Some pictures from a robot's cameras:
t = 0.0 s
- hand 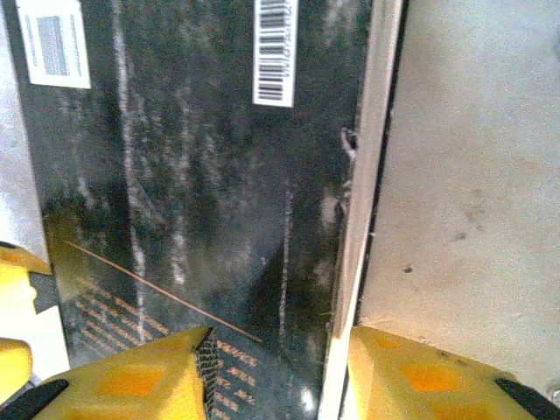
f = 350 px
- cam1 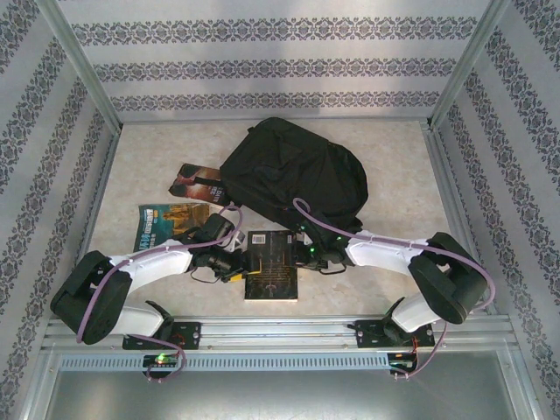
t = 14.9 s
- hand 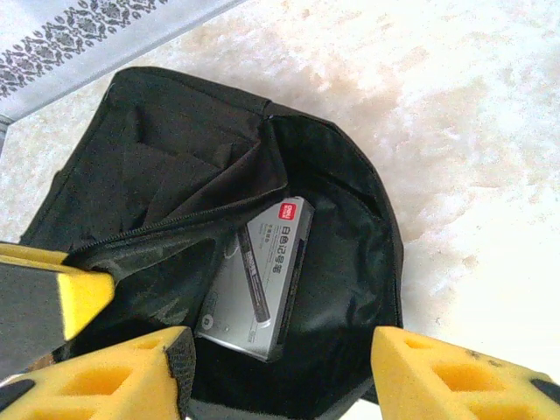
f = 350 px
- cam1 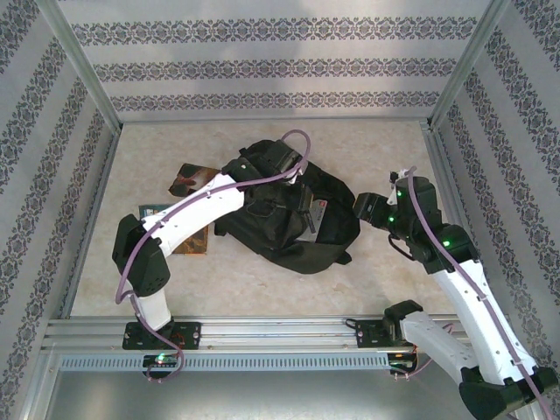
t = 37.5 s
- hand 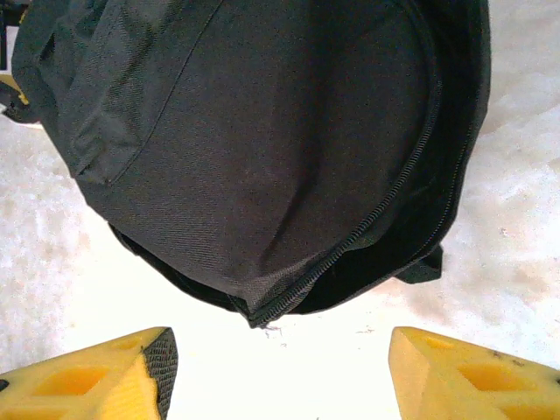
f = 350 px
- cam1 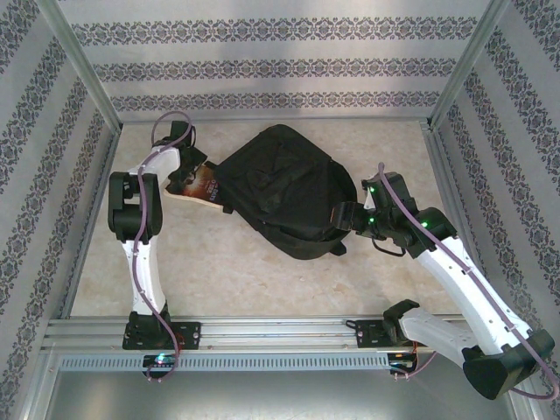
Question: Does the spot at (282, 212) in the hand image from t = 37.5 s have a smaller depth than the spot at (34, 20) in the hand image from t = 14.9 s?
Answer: yes

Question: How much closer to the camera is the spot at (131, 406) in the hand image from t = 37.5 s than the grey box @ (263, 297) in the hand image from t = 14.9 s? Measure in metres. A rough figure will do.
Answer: 0.24

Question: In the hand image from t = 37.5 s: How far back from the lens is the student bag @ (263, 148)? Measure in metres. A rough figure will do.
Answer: 0.19

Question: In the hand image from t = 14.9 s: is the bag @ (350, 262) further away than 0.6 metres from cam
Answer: no

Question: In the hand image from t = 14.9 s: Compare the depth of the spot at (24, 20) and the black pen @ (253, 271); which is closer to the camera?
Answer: black pen @ (253, 271)

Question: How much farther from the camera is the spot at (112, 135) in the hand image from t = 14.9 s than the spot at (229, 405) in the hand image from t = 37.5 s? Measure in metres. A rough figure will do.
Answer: 0.07

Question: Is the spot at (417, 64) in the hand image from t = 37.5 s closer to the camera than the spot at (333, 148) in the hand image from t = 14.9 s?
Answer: yes

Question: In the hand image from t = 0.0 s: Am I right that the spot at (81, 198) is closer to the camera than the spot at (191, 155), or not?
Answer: no

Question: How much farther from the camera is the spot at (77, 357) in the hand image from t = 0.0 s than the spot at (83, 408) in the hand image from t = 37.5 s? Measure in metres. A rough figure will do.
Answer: 0.11

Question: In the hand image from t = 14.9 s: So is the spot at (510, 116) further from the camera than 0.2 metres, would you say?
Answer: yes

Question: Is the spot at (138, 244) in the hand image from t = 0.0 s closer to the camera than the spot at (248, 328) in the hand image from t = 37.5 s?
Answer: yes

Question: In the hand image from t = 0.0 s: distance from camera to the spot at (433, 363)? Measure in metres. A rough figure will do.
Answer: 0.07

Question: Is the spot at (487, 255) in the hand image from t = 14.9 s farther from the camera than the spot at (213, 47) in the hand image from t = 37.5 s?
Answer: yes

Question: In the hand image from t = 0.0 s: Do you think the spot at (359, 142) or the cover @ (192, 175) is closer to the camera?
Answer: spot at (359, 142)

